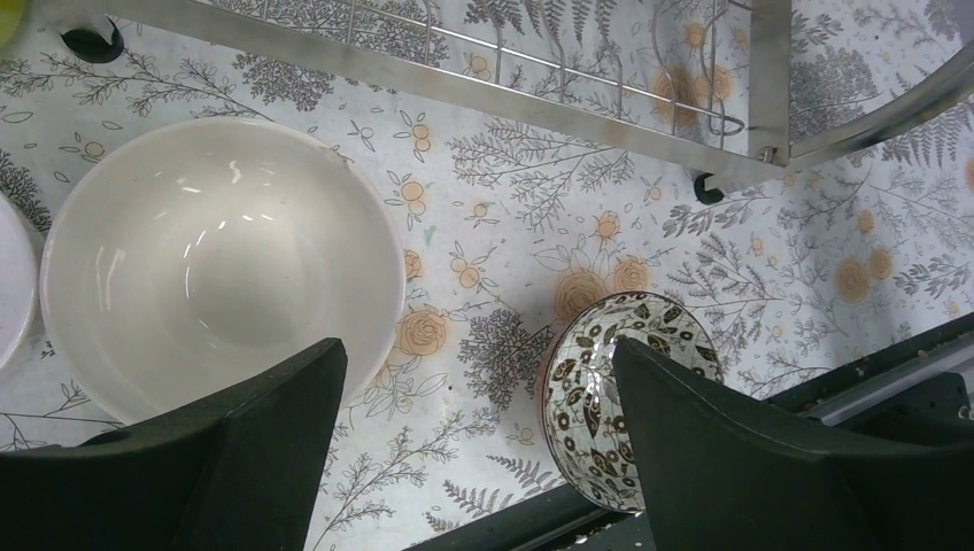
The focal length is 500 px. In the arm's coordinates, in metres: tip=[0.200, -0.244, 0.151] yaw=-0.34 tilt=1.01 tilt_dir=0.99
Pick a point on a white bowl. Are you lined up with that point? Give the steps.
White bowl: at (224, 251)
Where the gripper would land, going straight down: (396, 335)
Gap right in the image ≈ -0.085 m
Gap up in the image ≈ 0.038 m
Image right, in the arm's axes = (cos(yaw), sin(yaw)) = (cos(-0.34), sin(-0.34)) = (0.943, -0.333)
Image up, in the arm's axes = (-sin(yaw), cos(yaw)) = (0.333, 0.943)
Move = gap right × image right + gap up × image up = -0.085 × (0.943, -0.333) + 0.038 × (0.333, 0.943) = (-0.068, 0.064) m
Goal = tip + move = (0.200, -0.244) + (-0.068, 0.064) = (0.132, -0.180) m
Distance to move = √((-0.068)² + 0.064²) = 0.093 m
Lined up (within 0.02 m)? 0.093 ≥ 0.02, so no
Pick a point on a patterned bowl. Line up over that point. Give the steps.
Patterned bowl: at (582, 421)
Where the gripper would land, going straight down: (396, 335)
Gap right in the image ≈ 0.113 m
Gap up in the image ≈ -0.053 m
Image right, in the arm's axes = (cos(yaw), sin(yaw)) = (cos(-0.34), sin(-0.34)) = (0.943, -0.333)
Image up, in the arm's axes = (-sin(yaw), cos(yaw)) = (0.333, 0.943)
Move = gap right × image right + gap up × image up = 0.113 × (0.943, -0.333) + (-0.053) × (0.333, 0.943) = (0.089, -0.088) m
Goal = tip + move = (0.200, -0.244) + (0.089, -0.088) = (0.289, -0.332) m
Distance to move = √(0.089² + (-0.088)²) = 0.125 m
Already lined up (within 0.02 m)? 0.125 ≥ 0.02, so no
